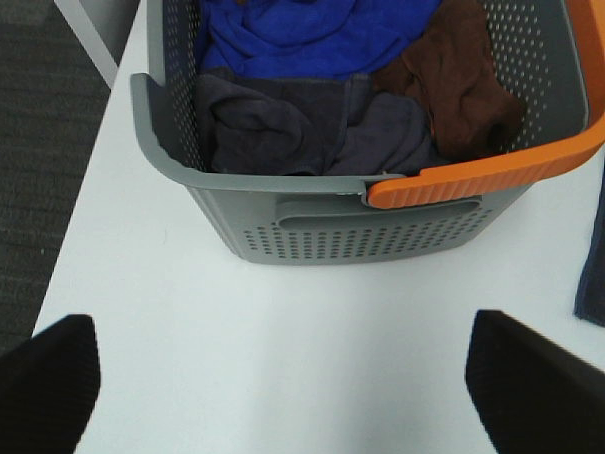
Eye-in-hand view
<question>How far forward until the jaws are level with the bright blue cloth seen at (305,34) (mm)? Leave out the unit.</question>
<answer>393</answer>
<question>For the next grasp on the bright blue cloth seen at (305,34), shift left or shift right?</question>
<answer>right</answer>
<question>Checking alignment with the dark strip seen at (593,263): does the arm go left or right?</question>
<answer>right</answer>
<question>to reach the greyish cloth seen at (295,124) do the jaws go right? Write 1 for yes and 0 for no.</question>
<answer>1</answer>
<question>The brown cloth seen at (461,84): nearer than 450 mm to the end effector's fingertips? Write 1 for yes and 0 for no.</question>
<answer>1</answer>
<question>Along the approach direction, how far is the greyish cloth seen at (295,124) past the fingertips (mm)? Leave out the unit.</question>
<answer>300</answer>
